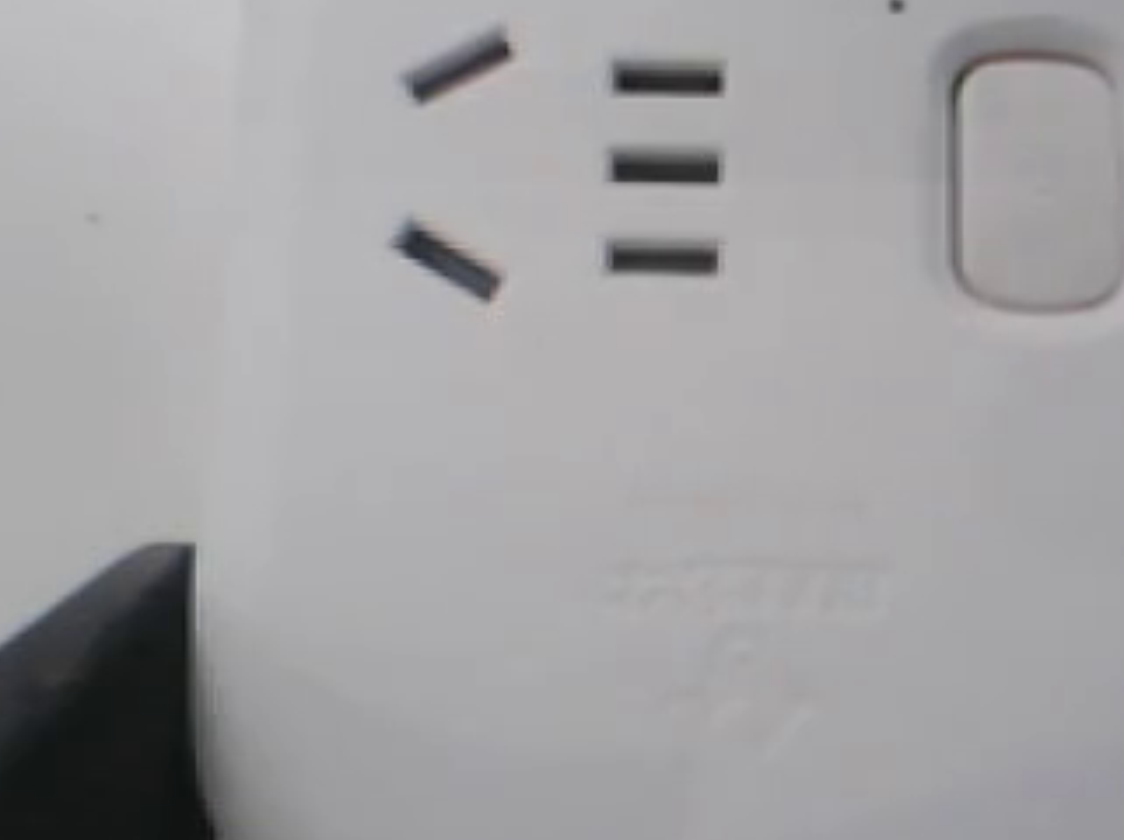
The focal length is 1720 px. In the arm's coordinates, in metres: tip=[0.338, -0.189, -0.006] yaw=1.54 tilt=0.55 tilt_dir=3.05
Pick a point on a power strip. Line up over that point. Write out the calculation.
Power strip: at (730, 386)
Spot straight below the gripper: (745, 731)
Gap right in the picture: about -0.003 m
Gap up in the picture: about 0.022 m
Picture right, in the arm's axes = (cos(yaw), sin(yaw)) = (cos(1.54), sin(1.54)) = (0.031, 1.000)
Picture up, in the arm's axes = (-sin(yaw), cos(yaw)) = (-1.000, 0.031)
Move = gap right * picture right + gap up * picture up = -0.003 * (0.031, 1.000) + 0.022 * (-1.000, 0.031) = (-0.022, -0.002) m
Target = tip + move = (0.338, -0.189) + (-0.022, -0.002) = (0.316, -0.191) m
Length of the move = sqrt((-0.022)^2 + (-0.002)^2) = 0.022 m
Already lined up (within 0.02 m)? 0.022 >= 0.02, so no
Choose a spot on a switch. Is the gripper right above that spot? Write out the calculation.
Switch: at (1038, 180)
Spot straight below the gripper: (745, 731)
Gap right in the picture: about 0.018 m
Gap up in the picture: about 0.037 m
Picture right, in the arm's axes = (cos(yaw), sin(yaw)) = (cos(1.54), sin(1.54)) = (0.031, 1.000)
Picture up, in the arm's axes = (-sin(yaw), cos(yaw)) = (-1.000, 0.031)
Move = gap right * picture right + gap up * picture up = 0.018 * (0.031, 1.000) + 0.037 * (-1.000, 0.031) = (-0.036, 0.019) m
Target = tip + move = (0.338, -0.189) + (-0.036, 0.019) = (0.302, -0.170) m
Length of the move = sqrt((-0.036)^2 + 0.019^2) = 0.041 m
Lined up (within 0.02 m)? 0.041 >= 0.02, so no
